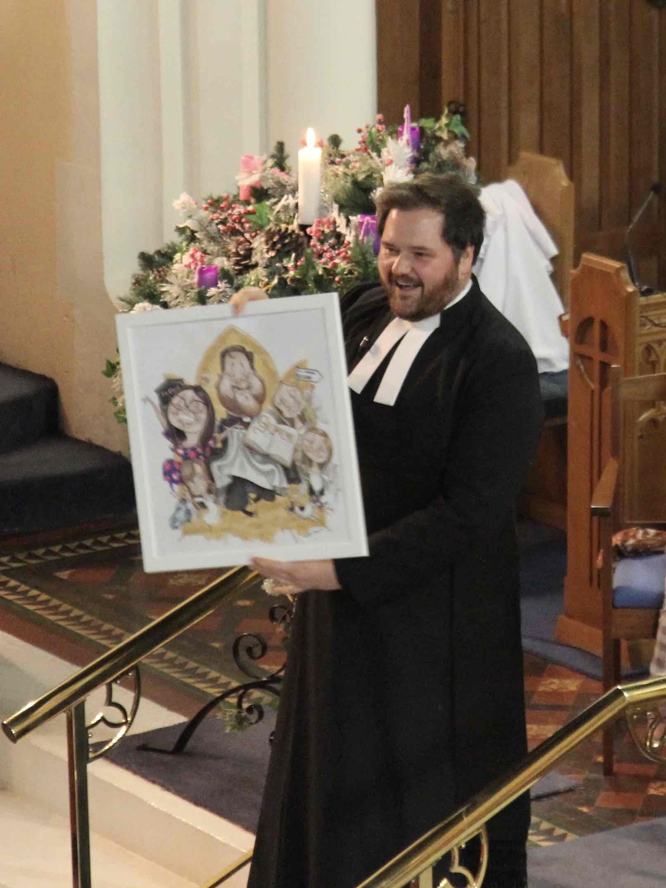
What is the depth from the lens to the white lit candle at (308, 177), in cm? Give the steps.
Opposite edges: (310, 127), (309, 226)
Real size across the view ≈ 20.6 cm
Size in pixels = √((310 - 309)² + (226 - 127)²) = 99 px
Focal length ≈ 4660 px
Depth = focal length × real size / size in pixels = 4660 × 20.6 / 99 = 969.7 cm
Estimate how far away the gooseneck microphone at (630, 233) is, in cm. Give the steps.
Opposite edges: (651, 184), (647, 295)
Real size across the view ≈ 35.7 cm
Size in pixels = √((651 - 647)² + (295 - 184)²) = 111 px
Depth = focal length × real size / size in pixels = 4660 × 35.7 / 111 = 1498.8 cm
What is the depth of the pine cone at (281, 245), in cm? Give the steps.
Opposite edges: (256, 238), (312, 238)
Real size across the view ≈ 11.7 cm
Size in pixels = 312 - 256 = 56 px
Depth = focal length × real size / size in pixels = 4660 × 11.7 / 56 = 973.6 cm
